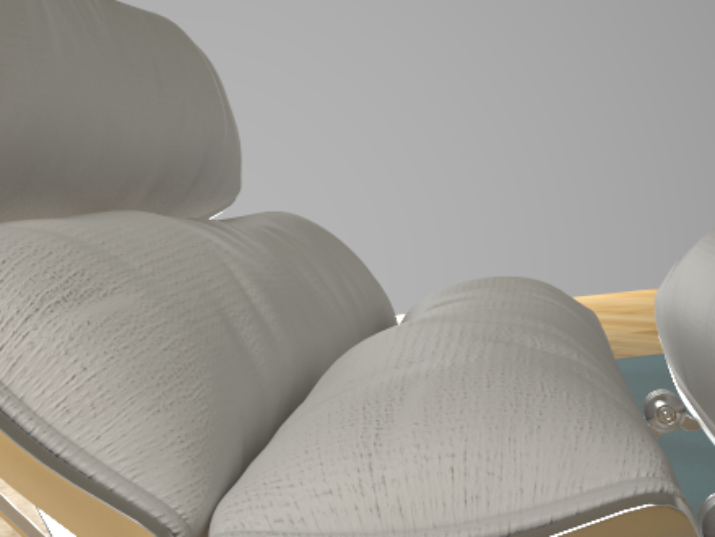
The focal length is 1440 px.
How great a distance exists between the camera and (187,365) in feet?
1.33

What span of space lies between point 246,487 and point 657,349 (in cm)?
364

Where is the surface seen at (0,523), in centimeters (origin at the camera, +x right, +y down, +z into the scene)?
(-52, 38, 209)

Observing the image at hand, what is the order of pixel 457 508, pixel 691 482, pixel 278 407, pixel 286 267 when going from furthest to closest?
pixel 691 482 → pixel 286 267 → pixel 278 407 → pixel 457 508

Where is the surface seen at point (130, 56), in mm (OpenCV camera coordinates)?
(-105, -98, 658)

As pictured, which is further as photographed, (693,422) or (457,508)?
(693,422)

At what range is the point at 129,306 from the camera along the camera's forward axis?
1.33 ft

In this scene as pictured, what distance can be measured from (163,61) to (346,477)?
1.25 feet

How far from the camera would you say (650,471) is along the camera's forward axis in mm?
360

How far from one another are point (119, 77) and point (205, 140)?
0.15 metres

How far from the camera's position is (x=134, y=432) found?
0.38 meters

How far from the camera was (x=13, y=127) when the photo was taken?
19.3 inches

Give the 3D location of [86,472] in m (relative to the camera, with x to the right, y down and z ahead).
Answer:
(-0.07, 0.05, 0.37)

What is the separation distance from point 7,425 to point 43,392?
0.01 meters

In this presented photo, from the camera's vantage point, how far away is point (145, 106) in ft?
2.16

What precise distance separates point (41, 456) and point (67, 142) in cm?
21

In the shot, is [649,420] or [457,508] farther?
[649,420]

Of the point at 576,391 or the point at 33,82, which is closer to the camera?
the point at 576,391

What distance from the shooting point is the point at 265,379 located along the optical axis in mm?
463

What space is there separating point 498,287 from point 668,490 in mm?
389

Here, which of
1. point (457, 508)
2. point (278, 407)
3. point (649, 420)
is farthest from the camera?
point (649, 420)

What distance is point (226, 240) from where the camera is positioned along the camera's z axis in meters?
0.56

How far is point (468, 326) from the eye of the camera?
468 millimetres
